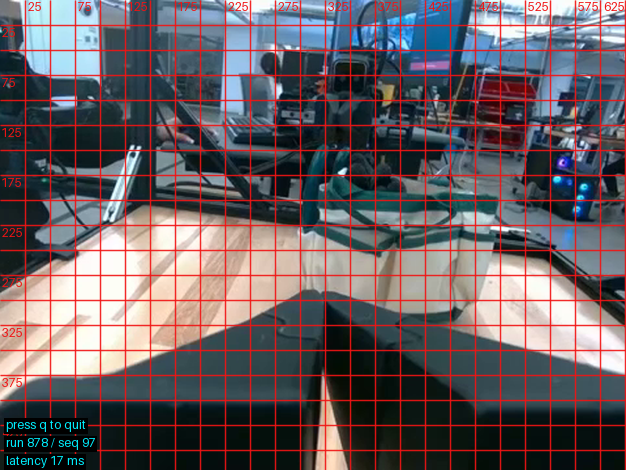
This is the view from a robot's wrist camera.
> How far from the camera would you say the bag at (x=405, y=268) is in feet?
1.5 feet
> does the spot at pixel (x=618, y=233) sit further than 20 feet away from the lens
no
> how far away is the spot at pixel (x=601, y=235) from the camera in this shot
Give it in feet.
13.9 feet
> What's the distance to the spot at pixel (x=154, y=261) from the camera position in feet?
1.8 feet
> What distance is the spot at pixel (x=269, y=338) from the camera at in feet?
0.2 feet
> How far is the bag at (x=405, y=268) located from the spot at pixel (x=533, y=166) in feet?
17.1 feet
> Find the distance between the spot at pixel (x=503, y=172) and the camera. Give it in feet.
17.7 feet
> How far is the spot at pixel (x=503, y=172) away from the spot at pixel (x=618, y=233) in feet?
4.6 feet
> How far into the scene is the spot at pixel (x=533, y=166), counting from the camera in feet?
16.4 feet
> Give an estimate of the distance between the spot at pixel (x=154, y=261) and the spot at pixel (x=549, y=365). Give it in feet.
1.8 feet
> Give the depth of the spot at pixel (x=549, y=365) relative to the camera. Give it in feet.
0.2 feet
